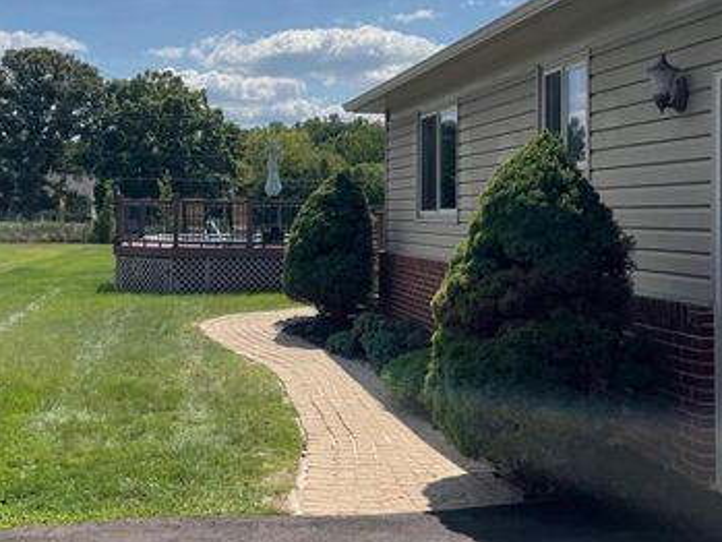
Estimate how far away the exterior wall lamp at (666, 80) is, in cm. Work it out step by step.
Opposite edges: (665, 55), (674, 113)
Physical size: about 35.0 cm
Apparent size = sqrt((674 - 665)^2 + (113 - 55)^2) = 59 px
Focal length: about 950 px
Distance = focal length * physical size / apparent size = 950 * 35.0 / 59 = 563.6 cm
